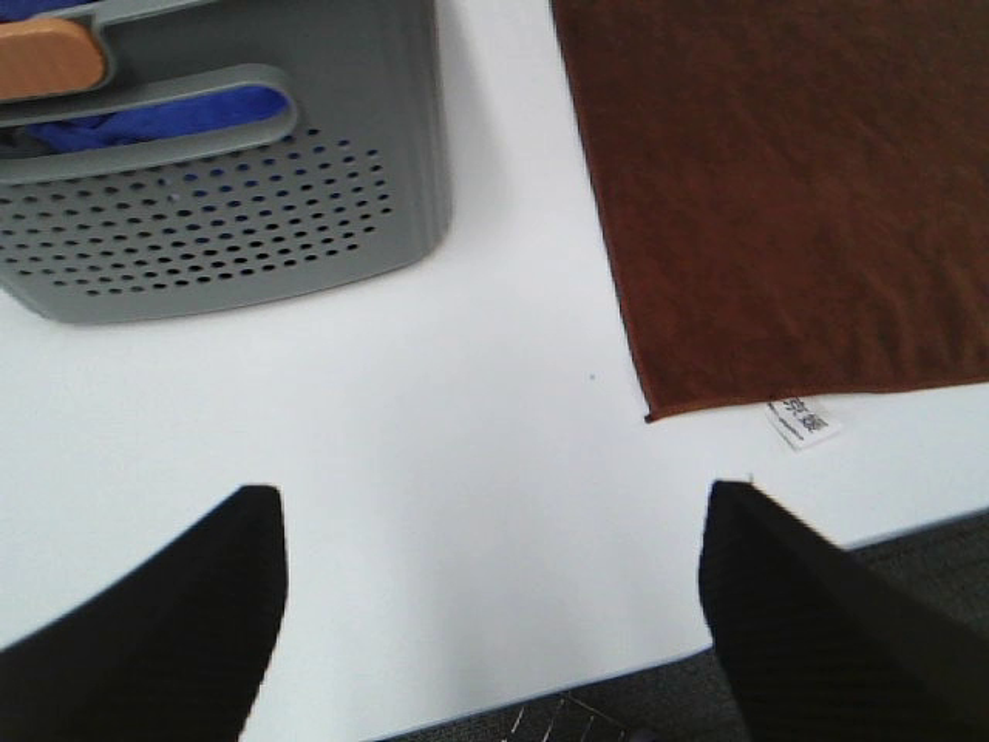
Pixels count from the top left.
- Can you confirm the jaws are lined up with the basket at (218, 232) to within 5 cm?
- No
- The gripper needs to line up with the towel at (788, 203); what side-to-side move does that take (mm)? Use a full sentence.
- Taken left-right from the claw, the towel at (788, 203) is located 169 mm right.
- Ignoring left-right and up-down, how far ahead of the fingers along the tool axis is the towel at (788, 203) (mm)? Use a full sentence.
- The fingertips would draw even with the towel at (788, 203) after a forward move of 319 mm.
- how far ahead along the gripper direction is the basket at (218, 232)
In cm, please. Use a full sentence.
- The forward offset of the basket at (218, 232) from the gripper's fingertips along the gripper's axis is 22.5 cm.
